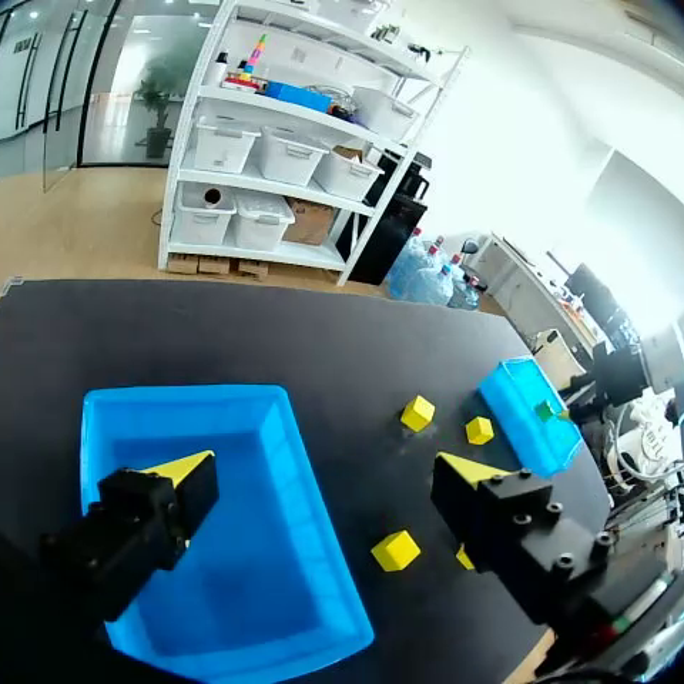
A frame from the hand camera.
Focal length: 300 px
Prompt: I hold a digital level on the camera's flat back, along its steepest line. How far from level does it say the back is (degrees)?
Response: 51

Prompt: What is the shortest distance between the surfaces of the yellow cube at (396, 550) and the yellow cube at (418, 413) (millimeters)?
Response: 149

